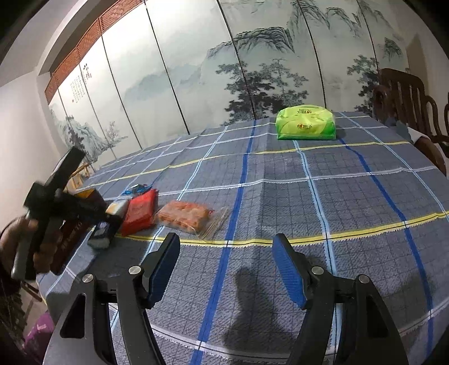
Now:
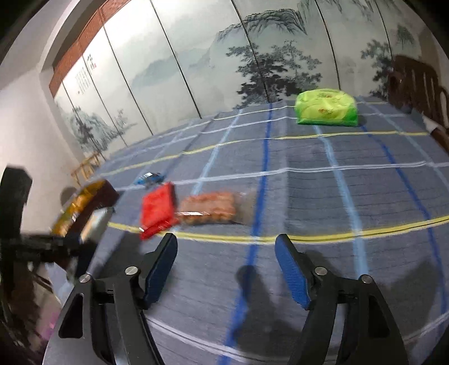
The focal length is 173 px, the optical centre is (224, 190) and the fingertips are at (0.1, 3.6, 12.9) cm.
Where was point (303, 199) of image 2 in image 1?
[277, 207]
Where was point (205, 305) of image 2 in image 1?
[183, 302]
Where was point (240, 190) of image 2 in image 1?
[217, 200]
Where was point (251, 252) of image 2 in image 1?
[225, 254]
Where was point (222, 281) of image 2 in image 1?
[199, 281]
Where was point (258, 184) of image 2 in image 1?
[235, 195]
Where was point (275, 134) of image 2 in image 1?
[255, 149]
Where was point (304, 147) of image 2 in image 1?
[281, 160]
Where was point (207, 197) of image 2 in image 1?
[185, 205]
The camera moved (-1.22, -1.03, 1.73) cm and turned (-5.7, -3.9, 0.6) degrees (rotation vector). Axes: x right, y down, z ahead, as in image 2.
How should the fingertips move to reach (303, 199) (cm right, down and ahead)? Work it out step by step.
In image 1: (277, 207)
Lens distortion: too large to triangulate
Depth: about 18.1 cm
Right of the camera: about 8.9 cm
Down from the camera: about 1.0 cm
Offset = (right, down, depth) - fingertips = (8.9, 1.0, 18.1) - (0.1, 3.6, 12.9) = (8.8, -2.6, 5.2) cm
Would the fingertips close on that exact spot? no
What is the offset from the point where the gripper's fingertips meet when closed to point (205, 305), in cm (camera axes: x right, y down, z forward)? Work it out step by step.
In image 1: (183, 302)
Lens distortion: significant, but it mostly cancels in the depth
Without the rotation = (183, 302) rotated by (5.7, 3.9, -0.6) degrees = (198, 278)
Shift in y = 278 - 305 = -27 px
Pixels from centre = 278 - 190 = 88 px
Depth = (focal length * move down - pixels from centre * move ahead) / shift = (173 * (-1.03) - 88 * 1.73) / (-27) = (-178.19 - 152.24) / (-27) = -330.43 / (-27) = 12.2 cm
Right of the camera: about -1.6 cm
Down from the camera: about 9.6 cm
Offset = (right, down, depth) - fingertips = (-1.6, 9.6, 12.2) - (0.1, 3.6, 12.9) = (-1.7, 6.0, -0.7) cm
Would the fingertips close on that exact spot? no
